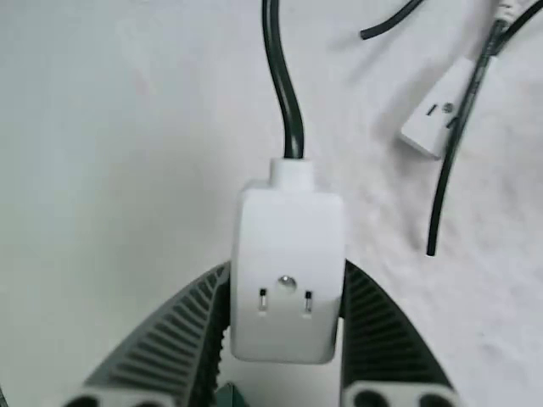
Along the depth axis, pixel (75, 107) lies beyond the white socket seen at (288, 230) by 15.0 centimeters.
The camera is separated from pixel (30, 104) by 26.9 centimeters.
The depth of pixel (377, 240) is 22.0 centimeters.
